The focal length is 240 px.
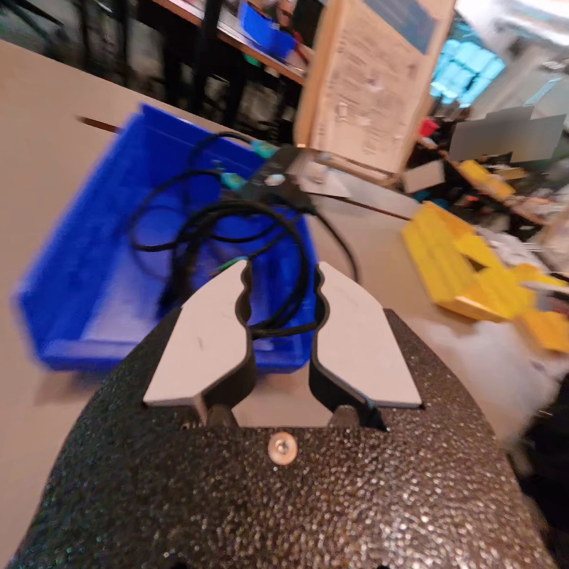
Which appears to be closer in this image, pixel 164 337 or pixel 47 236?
pixel 164 337

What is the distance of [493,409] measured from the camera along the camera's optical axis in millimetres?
433

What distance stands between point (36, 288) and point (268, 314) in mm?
219

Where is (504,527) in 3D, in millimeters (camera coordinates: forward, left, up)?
(42, -39, -43)

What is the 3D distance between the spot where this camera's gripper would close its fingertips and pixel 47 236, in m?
0.270

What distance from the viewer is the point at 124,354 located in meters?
0.176

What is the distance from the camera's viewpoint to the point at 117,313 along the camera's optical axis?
0.774ft

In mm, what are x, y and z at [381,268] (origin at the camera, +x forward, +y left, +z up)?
(540, -220, 37)

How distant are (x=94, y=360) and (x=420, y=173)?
157.20 inches

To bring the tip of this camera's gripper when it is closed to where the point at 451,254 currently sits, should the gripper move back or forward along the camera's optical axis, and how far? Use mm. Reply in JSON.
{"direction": "forward", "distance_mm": 396}

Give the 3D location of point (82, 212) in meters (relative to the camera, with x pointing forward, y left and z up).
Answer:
(0.178, 0.151, 0.054)

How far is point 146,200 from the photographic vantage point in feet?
1.022

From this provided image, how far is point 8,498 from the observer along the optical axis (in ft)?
0.488

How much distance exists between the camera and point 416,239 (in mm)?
652

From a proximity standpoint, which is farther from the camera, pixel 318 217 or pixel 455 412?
pixel 318 217

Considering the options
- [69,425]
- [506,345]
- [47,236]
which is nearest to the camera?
[69,425]

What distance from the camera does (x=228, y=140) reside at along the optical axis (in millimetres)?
334

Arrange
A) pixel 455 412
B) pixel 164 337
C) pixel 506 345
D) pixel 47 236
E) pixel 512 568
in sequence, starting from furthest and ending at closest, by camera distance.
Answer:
pixel 506 345 → pixel 47 236 → pixel 164 337 → pixel 455 412 → pixel 512 568

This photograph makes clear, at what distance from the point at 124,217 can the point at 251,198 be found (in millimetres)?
153

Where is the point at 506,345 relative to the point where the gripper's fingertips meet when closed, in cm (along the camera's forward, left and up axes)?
(46.9, -57.0, -16.7)

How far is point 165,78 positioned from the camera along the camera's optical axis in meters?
1.533

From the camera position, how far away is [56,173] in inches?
11.58

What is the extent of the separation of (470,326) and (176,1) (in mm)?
1774

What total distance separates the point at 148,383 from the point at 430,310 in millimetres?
592

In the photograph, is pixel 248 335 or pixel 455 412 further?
pixel 248 335

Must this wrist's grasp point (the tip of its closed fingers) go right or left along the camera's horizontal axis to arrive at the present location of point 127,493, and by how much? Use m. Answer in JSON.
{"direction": "left", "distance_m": 0.028}

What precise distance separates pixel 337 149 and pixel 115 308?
18.43 inches
